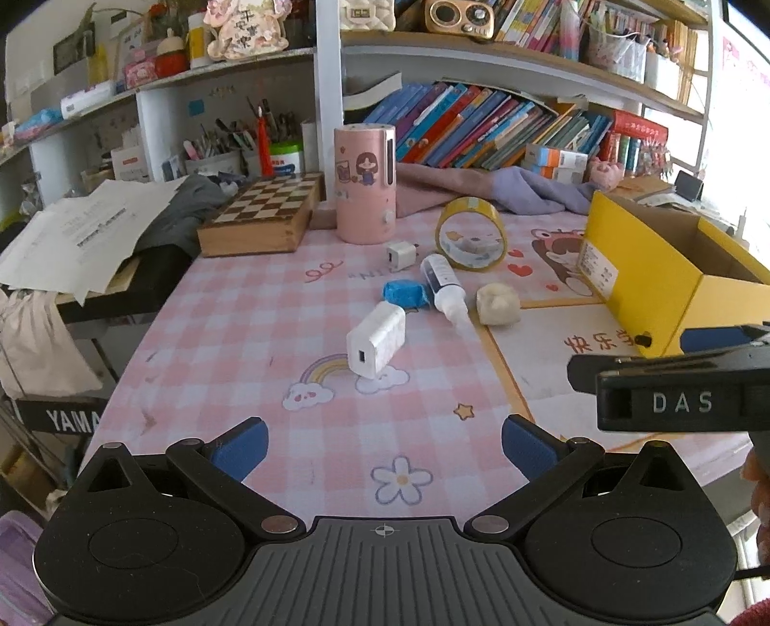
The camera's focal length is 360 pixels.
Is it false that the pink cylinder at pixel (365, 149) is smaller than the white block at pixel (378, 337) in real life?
yes
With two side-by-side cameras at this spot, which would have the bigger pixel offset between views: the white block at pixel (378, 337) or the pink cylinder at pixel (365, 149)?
the white block
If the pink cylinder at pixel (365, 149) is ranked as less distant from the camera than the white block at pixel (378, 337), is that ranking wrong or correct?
wrong
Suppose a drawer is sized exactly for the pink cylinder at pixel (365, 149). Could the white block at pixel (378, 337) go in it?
yes
